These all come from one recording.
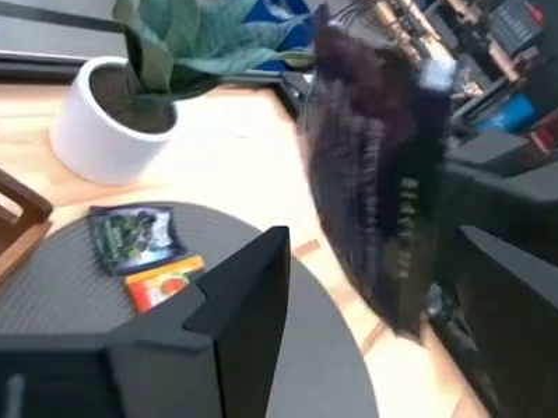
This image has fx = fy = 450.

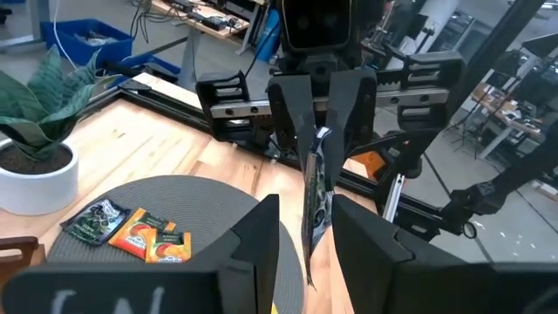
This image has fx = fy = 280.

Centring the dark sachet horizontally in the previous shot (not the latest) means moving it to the left.
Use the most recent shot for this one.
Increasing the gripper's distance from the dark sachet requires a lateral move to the right.
